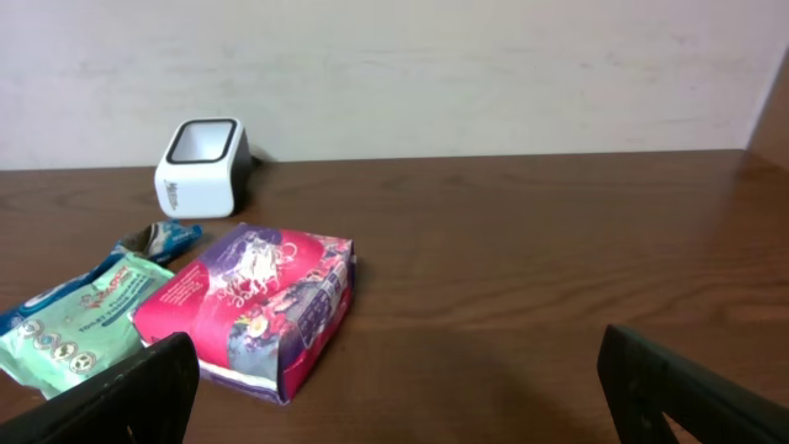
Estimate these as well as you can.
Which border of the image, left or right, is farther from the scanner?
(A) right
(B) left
(A)
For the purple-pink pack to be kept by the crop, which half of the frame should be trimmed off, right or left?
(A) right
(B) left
(A)
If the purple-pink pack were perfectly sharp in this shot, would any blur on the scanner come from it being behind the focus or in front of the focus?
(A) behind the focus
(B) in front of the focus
(A)
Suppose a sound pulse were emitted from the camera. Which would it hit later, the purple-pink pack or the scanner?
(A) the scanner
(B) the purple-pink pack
(A)
